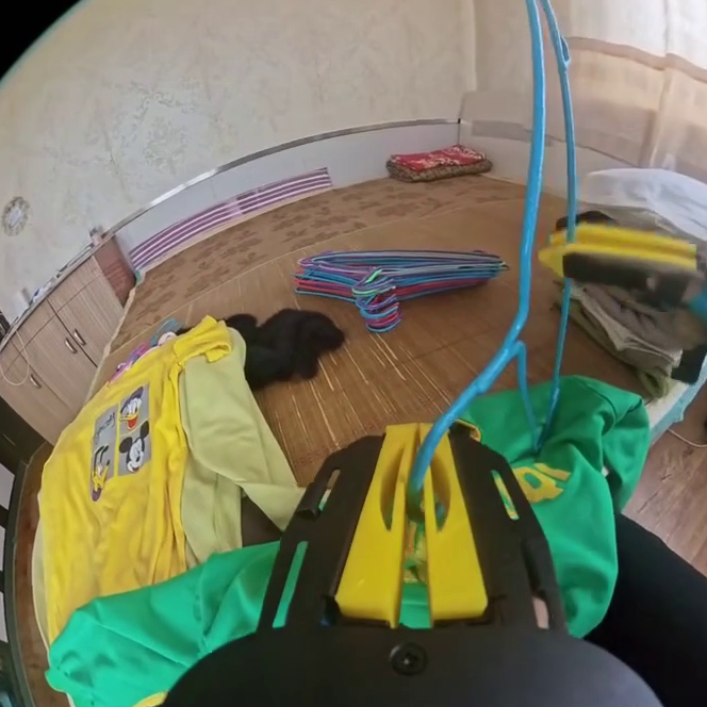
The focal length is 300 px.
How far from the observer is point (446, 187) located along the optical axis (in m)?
1.376

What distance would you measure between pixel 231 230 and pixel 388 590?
5.959 ft

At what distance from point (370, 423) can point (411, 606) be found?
24.0 centimetres

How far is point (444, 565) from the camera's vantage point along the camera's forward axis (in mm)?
56

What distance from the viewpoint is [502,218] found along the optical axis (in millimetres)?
952

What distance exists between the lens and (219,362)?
468 millimetres

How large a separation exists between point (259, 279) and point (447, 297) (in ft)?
1.866

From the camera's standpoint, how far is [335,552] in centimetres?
6.5

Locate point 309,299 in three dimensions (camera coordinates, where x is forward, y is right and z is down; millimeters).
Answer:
(713, -104, -127)

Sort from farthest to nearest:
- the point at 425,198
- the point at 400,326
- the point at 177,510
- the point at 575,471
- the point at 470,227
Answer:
the point at 425,198 > the point at 470,227 > the point at 400,326 > the point at 177,510 > the point at 575,471

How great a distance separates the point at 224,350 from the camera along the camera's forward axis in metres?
0.478

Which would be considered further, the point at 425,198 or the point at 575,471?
the point at 425,198

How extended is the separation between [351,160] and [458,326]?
1.643 metres

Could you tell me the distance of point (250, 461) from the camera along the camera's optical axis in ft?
1.137

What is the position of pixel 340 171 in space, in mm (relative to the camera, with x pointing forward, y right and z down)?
(1704, -124, -1100)

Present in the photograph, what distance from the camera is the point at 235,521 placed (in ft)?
0.963

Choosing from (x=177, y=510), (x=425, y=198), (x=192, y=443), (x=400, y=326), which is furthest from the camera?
(x=425, y=198)

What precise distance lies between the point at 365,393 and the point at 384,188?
143.5 cm

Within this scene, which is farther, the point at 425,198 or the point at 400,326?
the point at 425,198

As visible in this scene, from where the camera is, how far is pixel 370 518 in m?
0.074

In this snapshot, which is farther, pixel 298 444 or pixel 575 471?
pixel 298 444

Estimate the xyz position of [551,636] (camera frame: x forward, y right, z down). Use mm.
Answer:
(30, 35, 52)

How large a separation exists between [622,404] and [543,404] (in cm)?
10.1
